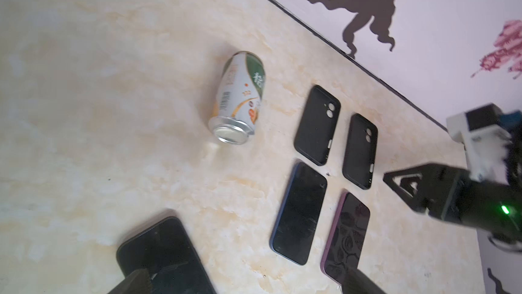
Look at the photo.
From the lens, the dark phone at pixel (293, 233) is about 0.319 m away.
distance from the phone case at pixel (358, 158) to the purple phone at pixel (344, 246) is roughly 0.173 m
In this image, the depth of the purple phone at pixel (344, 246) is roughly 0.356 m.
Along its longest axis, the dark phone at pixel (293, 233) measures 0.145 m.
